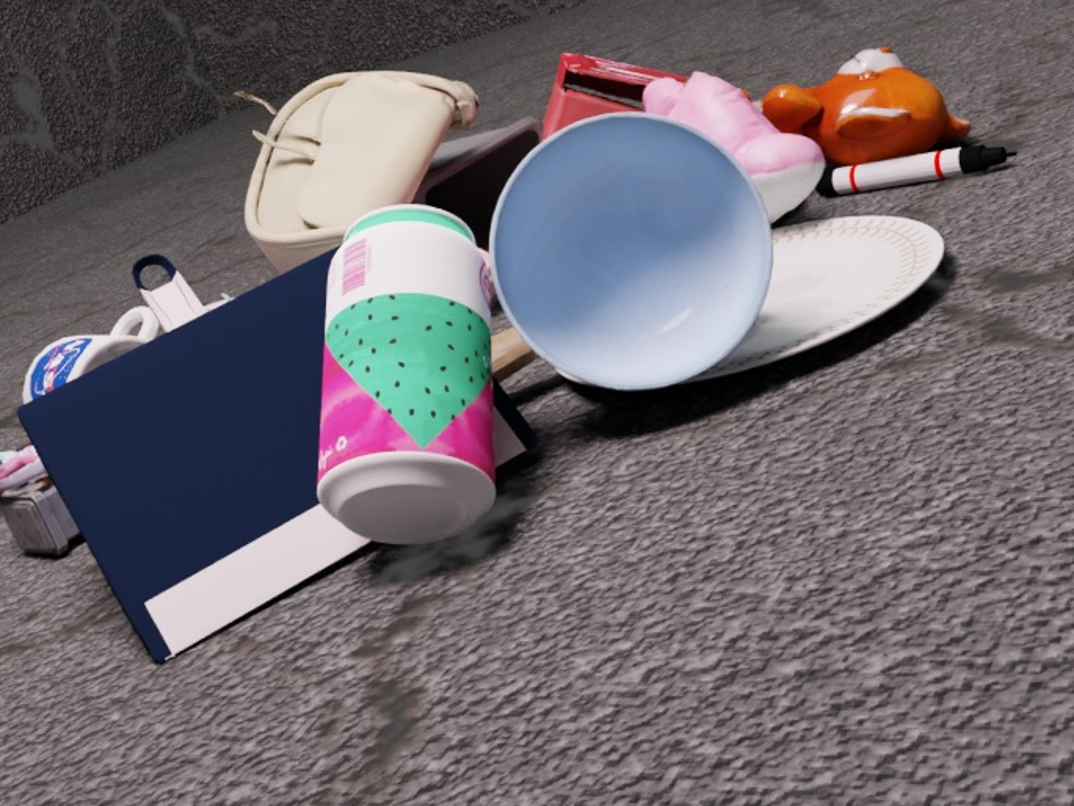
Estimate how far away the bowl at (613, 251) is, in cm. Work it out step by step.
Opposite edges: (488, 250), (772, 250)
Physical span ≈ 15.8 cm
Span in pixels = 772 − 488 = 284 px
Focal length ≈ 1440 px
Distance from the camera = focal length × physical span ÷ span in pixels = 1440 × 15.8 ÷ 284 = 80.1 cm
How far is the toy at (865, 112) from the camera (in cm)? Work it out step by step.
Opposite edges: (760, 102), (970, 127)
Physical span ≈ 16.0 cm
Span in pixels = √((970 − 760)² + (127 − 102)²) = 211 px
Distance from the camera = focal length × physical span ÷ span in pixels = 1440 × 16.0 ÷ 211 = 109.2 cm
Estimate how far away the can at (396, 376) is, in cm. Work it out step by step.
Opposite edges: (417, 205), (404, 545)
Physical span ≈ 17.8 cm
Span in pixels = √((417 − 404)² + (545 − 205)²) = 340 px
Distance from the camera = focal length × physical span ÷ span in pixels = 1440 × 17.8 ÷ 340 = 75.4 cm
